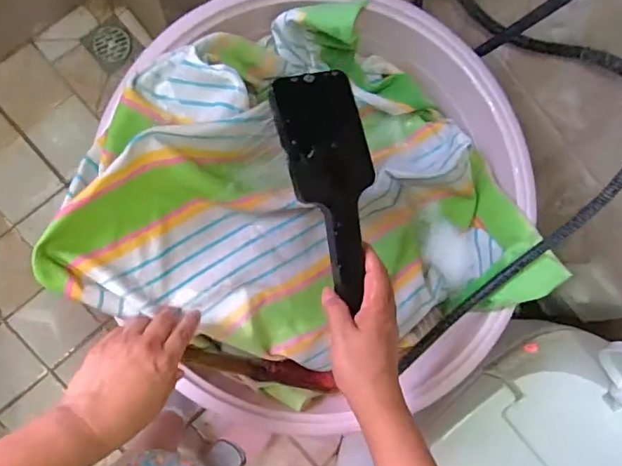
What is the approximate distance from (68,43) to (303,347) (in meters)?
0.955

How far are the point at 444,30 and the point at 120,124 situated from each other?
0.398 meters

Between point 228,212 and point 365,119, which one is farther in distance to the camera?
point 365,119

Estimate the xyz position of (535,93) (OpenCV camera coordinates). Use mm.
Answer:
(295, -183, 671)

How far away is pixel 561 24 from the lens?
563 mm

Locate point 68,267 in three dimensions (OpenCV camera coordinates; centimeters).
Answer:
(-23.3, 3.4, 47.4)

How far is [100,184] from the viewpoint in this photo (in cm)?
47.6

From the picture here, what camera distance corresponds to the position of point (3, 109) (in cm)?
111.8

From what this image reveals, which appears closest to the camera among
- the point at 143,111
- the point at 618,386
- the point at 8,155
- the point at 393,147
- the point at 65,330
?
the point at 143,111

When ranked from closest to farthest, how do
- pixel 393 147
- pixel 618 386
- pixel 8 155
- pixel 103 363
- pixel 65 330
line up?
1. pixel 103 363
2. pixel 393 147
3. pixel 618 386
4. pixel 8 155
5. pixel 65 330

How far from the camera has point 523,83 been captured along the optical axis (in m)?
0.672

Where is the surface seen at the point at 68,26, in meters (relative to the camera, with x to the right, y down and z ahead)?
(-0.552, -0.468, 1.131)

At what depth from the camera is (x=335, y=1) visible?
23.16 inches

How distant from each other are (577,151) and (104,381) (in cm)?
64.6

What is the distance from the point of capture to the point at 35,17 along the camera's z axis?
107.9cm

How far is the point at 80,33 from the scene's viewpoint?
114.3 cm

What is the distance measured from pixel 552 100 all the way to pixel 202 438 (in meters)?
0.983

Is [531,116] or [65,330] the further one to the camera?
[65,330]

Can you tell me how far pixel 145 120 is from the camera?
1.766 ft

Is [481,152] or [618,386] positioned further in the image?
[618,386]

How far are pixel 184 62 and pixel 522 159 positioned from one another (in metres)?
0.424

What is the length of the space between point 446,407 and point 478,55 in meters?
0.581

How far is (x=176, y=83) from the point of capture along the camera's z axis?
0.538 m
